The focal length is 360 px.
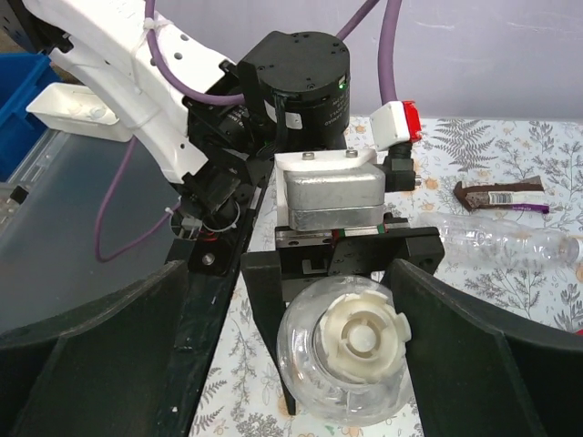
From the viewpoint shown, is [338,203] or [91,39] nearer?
[338,203]

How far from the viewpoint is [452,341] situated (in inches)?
3.60

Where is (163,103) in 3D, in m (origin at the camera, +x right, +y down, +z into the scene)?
(-0.111, -0.103, 0.307)

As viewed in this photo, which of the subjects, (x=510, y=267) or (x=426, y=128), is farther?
(x=426, y=128)

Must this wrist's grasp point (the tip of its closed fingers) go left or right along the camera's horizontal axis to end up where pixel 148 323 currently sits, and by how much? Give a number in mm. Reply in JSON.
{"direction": "left", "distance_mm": 42}

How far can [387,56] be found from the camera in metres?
0.165

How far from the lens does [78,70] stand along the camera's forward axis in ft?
1.244

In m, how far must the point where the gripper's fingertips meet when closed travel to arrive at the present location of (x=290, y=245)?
0.060

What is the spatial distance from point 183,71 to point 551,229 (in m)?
0.510

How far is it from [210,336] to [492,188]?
460mm

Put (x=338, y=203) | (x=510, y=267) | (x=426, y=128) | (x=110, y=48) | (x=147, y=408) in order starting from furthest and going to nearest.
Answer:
(x=426, y=128) > (x=510, y=267) > (x=110, y=48) > (x=338, y=203) > (x=147, y=408)

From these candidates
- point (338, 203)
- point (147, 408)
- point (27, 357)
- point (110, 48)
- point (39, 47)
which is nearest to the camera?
point (27, 357)

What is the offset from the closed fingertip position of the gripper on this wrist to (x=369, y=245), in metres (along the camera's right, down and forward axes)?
(0.046, -0.006, 0.057)

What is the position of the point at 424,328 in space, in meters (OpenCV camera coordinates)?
(0.041, 0.033, 0.111)

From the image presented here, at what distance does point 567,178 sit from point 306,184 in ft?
1.862

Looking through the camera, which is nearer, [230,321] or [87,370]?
[87,370]

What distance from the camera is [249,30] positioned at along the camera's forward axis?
628mm

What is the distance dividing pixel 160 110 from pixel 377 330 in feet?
1.281

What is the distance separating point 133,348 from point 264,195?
1.728 ft

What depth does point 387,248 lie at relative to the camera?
21.2 cm

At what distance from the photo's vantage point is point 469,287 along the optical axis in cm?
47.5

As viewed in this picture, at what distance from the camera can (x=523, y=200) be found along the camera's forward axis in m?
0.508

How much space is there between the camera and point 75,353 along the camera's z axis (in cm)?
7.2

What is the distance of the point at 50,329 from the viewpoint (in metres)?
0.078

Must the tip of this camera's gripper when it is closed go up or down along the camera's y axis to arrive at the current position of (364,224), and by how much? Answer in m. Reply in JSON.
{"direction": "up", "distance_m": 0.018}

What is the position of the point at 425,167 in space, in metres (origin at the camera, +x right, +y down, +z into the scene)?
(0.222, -0.092, 0.592)

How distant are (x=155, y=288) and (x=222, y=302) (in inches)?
16.96
